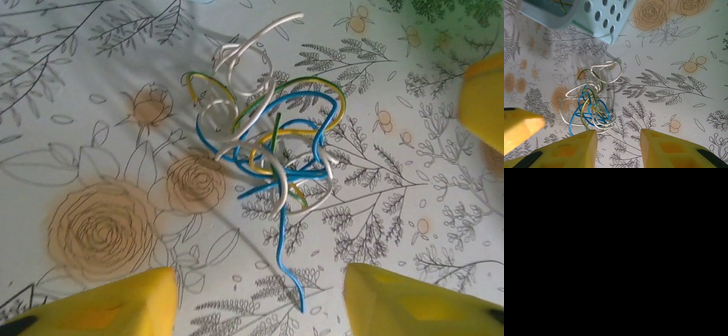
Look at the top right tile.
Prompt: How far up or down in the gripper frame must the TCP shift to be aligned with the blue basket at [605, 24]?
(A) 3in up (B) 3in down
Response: A

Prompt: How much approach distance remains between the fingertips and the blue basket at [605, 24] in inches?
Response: 3in

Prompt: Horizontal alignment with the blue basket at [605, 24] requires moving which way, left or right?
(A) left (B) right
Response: A

